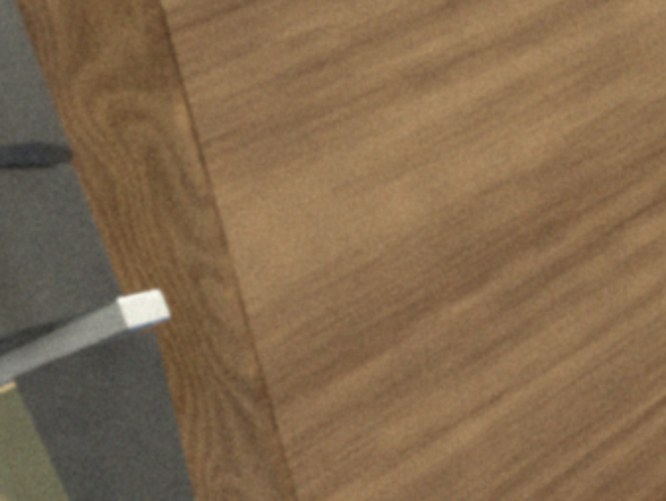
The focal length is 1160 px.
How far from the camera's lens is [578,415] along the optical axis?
545 millimetres

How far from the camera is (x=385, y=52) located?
1.455 ft

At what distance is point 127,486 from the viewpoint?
0.21 m

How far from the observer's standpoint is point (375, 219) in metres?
0.45

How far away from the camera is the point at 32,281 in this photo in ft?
0.69
